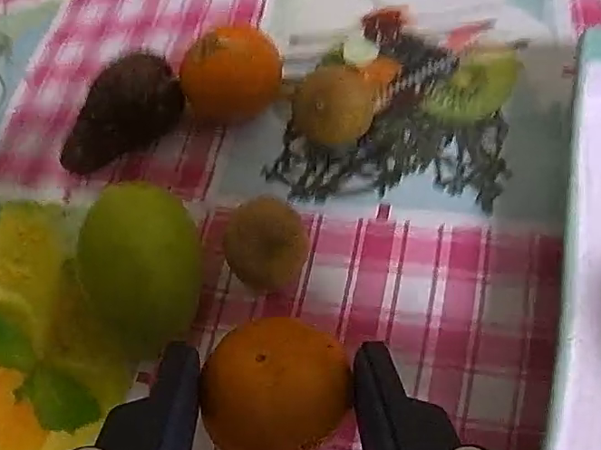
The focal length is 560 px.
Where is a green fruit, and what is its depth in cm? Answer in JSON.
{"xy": [139, 248], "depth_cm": 15.1}
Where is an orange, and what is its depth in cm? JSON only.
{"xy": [275, 391], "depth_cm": 11.0}
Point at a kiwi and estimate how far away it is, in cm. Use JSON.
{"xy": [481, 84], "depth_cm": 17.7}
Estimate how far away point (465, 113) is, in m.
0.174
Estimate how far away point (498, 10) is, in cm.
18.6
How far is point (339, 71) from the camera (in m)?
0.171
